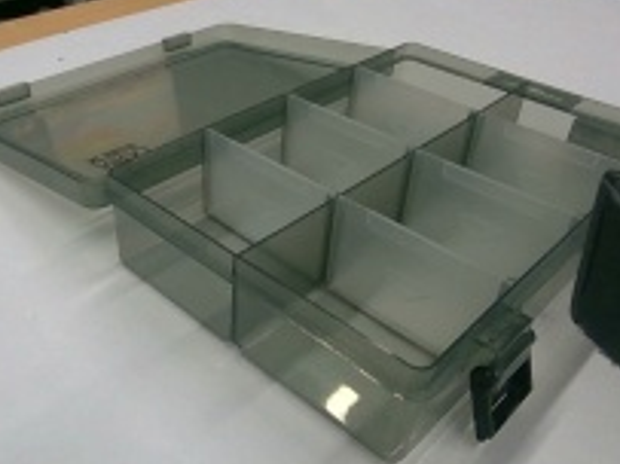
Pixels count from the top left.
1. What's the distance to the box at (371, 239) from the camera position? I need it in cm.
roughly 23 centimeters
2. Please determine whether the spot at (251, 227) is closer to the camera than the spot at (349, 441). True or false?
false
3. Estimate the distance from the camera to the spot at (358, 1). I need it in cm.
roughly 53 centimeters
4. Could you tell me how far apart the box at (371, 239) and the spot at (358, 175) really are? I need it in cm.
roughly 6 centimeters
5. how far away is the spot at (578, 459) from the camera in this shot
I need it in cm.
roughly 20 centimeters
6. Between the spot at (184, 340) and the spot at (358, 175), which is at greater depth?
the spot at (358, 175)
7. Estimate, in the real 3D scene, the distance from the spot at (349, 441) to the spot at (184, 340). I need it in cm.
roughly 6 centimeters
